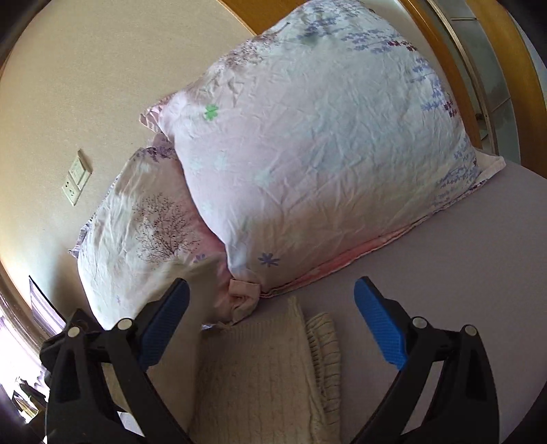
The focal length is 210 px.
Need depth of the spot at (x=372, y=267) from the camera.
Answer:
Its depth is about 24.1 centimeters.
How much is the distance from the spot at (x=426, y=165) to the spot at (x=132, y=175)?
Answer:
I get 43.6 centimeters.
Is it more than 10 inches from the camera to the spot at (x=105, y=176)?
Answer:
yep
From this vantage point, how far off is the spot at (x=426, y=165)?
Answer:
Around 18.7 centimeters.
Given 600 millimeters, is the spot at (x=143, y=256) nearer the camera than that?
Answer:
yep
